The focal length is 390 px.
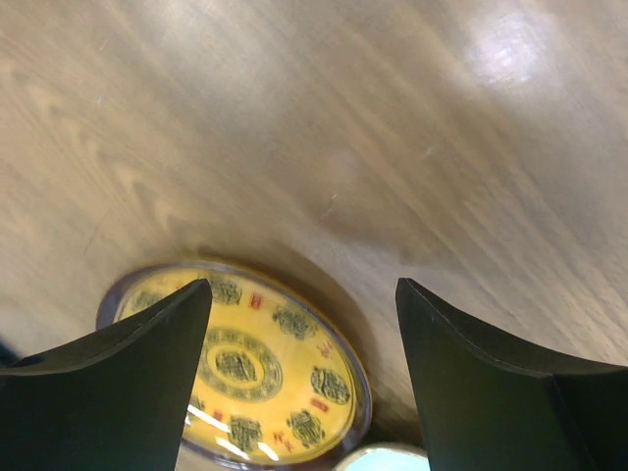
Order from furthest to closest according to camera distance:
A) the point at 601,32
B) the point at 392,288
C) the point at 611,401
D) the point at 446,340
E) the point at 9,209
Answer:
the point at 9,209 > the point at 392,288 > the point at 601,32 > the point at 446,340 > the point at 611,401

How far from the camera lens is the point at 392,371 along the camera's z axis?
0.633ft

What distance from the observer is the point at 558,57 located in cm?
11.8

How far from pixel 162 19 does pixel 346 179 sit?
9.1 centimetres

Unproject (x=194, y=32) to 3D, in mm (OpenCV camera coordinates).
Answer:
(-45, -75, 140)

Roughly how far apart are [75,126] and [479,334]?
7.21 inches

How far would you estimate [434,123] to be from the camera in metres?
0.135

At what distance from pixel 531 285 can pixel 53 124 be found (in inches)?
8.64

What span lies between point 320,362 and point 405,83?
0.136 meters

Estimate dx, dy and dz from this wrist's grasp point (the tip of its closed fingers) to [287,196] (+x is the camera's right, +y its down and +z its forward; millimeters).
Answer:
(-6, -37, 13)

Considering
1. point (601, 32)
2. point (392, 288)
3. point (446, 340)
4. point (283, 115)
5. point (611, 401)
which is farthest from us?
point (392, 288)

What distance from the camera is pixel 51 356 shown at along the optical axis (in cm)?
7.8

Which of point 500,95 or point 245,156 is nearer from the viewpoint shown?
point 500,95

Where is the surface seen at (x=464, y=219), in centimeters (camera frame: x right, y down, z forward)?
(5.7, -0.7, 14.8)

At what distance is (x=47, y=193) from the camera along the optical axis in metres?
0.194

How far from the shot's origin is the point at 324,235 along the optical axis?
0.166 m

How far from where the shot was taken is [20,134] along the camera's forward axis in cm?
18.1

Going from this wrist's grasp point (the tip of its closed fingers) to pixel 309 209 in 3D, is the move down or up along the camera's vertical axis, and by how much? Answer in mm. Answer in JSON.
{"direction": "up", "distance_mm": 31}

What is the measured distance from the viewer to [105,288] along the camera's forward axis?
217 millimetres

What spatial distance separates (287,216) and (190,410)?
0.506ft

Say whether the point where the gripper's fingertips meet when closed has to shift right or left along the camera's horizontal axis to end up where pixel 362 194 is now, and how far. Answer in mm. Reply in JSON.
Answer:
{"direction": "right", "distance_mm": 24}

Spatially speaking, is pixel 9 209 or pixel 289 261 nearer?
pixel 289 261

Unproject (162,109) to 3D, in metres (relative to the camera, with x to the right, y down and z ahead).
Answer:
(-0.063, -0.053, 0.158)

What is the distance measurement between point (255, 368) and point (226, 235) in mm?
81

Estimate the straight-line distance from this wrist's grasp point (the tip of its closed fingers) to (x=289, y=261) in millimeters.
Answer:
30

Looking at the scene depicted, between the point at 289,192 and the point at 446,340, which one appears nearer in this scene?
the point at 446,340

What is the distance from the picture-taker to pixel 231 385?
22.3 centimetres
